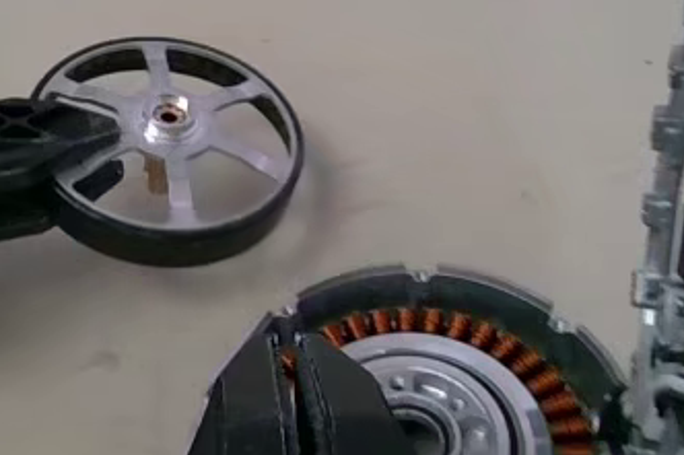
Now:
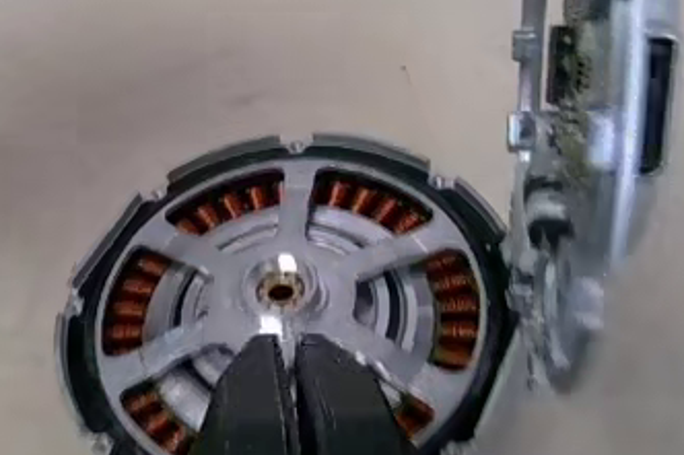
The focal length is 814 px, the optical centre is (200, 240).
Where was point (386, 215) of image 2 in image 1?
[505, 352]
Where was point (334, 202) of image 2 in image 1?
[454, 334]
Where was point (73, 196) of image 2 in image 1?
[201, 296]
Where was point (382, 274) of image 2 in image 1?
[501, 413]
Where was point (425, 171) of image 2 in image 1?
[547, 313]
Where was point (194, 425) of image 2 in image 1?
out of view
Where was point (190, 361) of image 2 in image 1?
out of view
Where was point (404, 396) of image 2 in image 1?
out of view
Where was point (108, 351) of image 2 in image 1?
out of view
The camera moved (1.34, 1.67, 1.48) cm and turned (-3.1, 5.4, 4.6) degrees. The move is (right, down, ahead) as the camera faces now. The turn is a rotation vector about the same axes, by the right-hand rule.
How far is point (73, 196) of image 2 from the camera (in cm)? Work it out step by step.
In image 1: (201, 296)
Lens distortion: small
Without the rotation = (201, 296) rotated by (3.1, -5.4, -4.6) degrees = (127, 255)
Parallax in y = 255 - 196 = 59 px
Pixels from centre = 255 - 240 = 15 px
Depth = (focal length * move down - pixels from centre * move ahead) / parallax = (814 * 1.67 - 15 * 1.48) / 59 = (1359.38 - 22.2) / 59 = 1337.18 / 59 = 22.7 cm
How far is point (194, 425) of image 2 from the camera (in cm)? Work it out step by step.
In image 1: out of view, so can't triangulate
Depth by eye ≈ 14.4 cm
